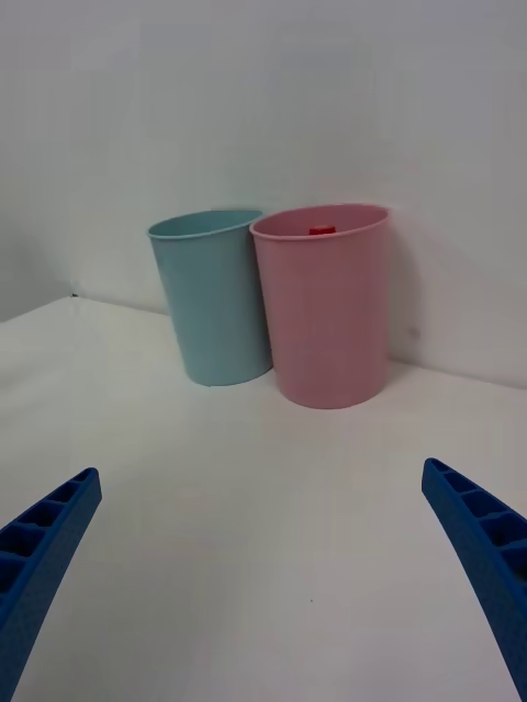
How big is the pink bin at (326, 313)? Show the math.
Real size: about 26.4 cm
Opposite edges: (319, 206), (319, 407)
Apparent size = 407 - 206 = 201 px
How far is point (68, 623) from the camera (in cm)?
34.2
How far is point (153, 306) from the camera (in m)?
0.916
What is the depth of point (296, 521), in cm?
40.2
